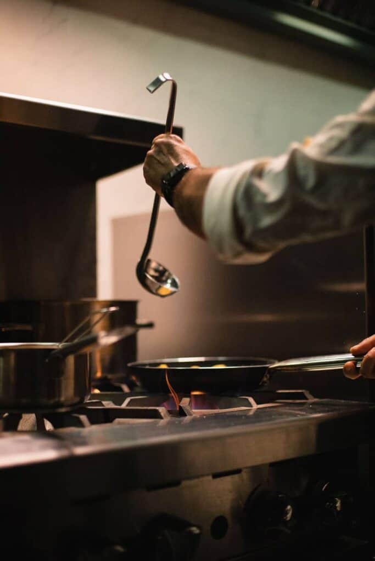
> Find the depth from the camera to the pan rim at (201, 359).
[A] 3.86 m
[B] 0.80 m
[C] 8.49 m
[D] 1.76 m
D
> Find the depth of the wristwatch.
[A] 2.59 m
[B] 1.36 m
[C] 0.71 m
B
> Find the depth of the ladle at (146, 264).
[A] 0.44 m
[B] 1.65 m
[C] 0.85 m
B
